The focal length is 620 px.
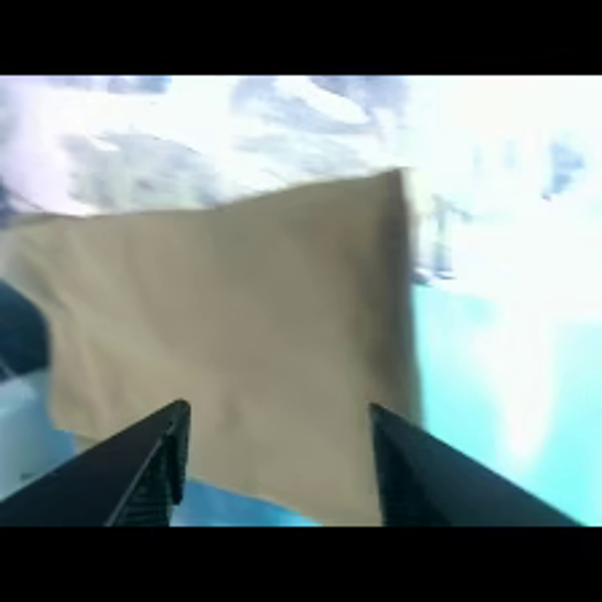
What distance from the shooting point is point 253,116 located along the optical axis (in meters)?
0.303

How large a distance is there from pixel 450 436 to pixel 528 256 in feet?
0.300

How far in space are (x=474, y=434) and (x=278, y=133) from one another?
0.168 meters

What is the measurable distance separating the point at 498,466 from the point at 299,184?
0.154 m

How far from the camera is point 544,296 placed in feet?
0.780

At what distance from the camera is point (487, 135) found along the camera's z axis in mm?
233

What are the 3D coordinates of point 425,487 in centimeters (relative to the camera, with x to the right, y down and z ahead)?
(3.2, 3.0, 12.1)

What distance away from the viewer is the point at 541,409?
25.2 cm

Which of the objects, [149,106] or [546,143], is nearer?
[546,143]

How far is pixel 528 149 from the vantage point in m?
0.226

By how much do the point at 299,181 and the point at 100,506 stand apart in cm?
22.3

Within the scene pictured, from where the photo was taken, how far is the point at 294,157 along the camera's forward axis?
0.295 metres

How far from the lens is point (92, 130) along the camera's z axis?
1.287 ft

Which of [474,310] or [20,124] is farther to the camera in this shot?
[20,124]

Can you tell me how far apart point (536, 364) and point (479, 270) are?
44 millimetres

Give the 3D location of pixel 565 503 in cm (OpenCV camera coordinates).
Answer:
(12.6, 7.0, 25.5)

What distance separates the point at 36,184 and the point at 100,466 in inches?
15.19

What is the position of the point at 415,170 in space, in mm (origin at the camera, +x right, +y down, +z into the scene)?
(64, -68, 256)

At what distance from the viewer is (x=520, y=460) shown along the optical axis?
26.4cm

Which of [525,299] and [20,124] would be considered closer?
[525,299]

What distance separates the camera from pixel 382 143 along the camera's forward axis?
0.860ft
